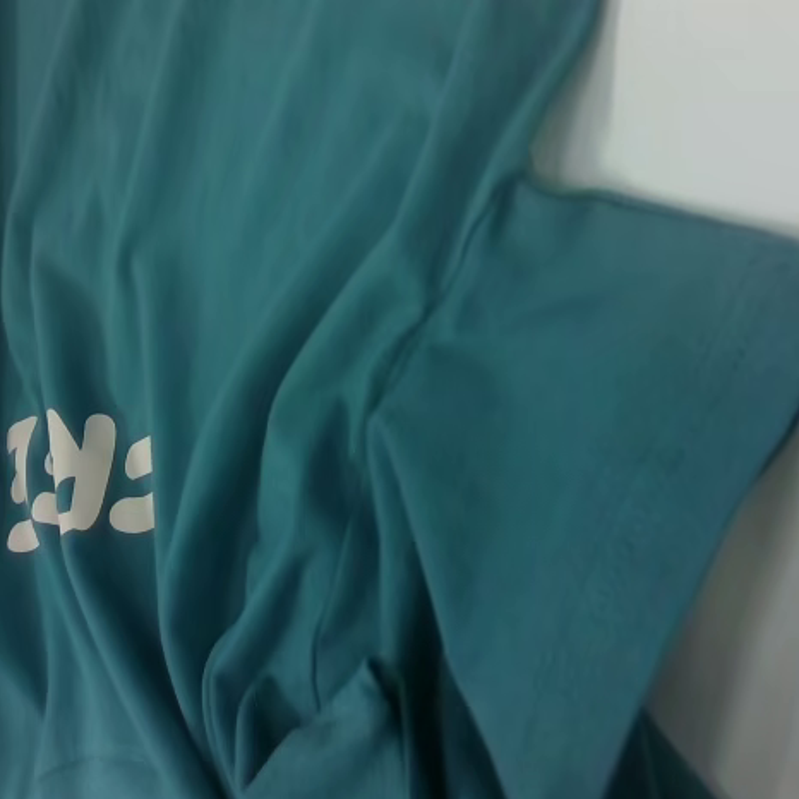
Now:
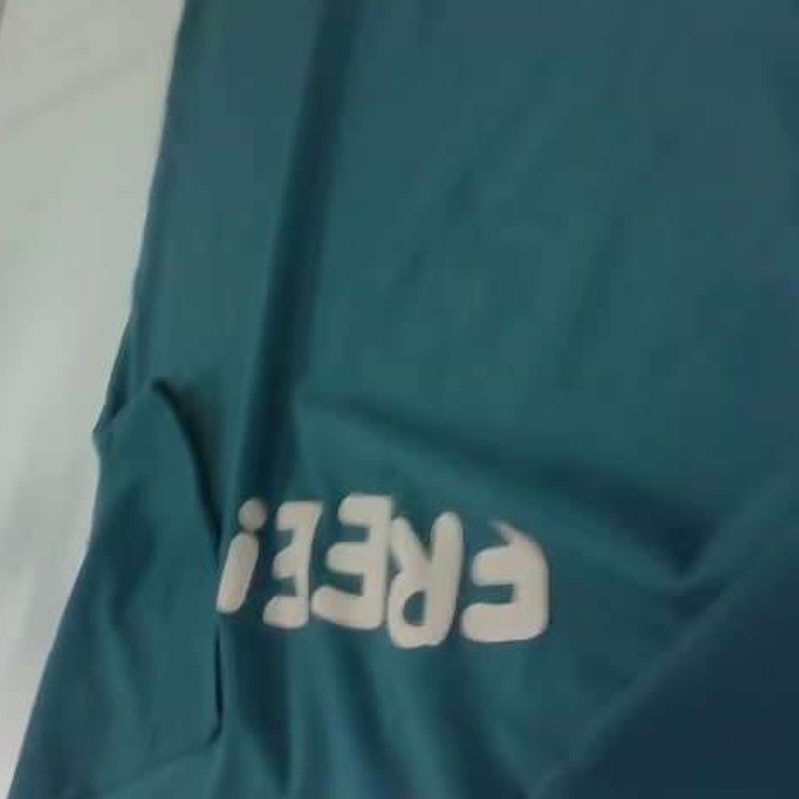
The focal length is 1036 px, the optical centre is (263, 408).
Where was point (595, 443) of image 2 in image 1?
[235, 248]
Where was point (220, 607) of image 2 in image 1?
out of view
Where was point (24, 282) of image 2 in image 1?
out of view
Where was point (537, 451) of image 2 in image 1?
[193, 278]
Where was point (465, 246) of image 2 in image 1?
[115, 101]
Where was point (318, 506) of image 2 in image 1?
[33, 418]
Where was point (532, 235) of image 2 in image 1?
[163, 66]
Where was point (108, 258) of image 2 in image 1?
out of view
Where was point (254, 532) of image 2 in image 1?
out of view
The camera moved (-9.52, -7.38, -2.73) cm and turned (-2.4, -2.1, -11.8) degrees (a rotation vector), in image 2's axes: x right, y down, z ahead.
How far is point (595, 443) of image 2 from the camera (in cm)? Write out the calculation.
Same point in image 1: (235, 248)
Lens distortion: small
Corrected for the turn = (235, 248) rotated by (2.4, 2.1, 11.8) degrees = (311, 205)
Disparity in x = 311 - 595 = -284 px
Pixels from centre = 311 - 263 = 48 px
Depth = (focal length * move right - pixels from centre * move ahead) / disparity = (1036 * (-9.52) - 48 * (-2.73)) / (-284) = (-9862.72 - (-131.04)) / (-284) = -9731.68 / (-284) = 34.3 cm
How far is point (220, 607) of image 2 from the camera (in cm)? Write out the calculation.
Same point in image 1: out of view, so can't triangulate
Depth ~ 45.6 cm
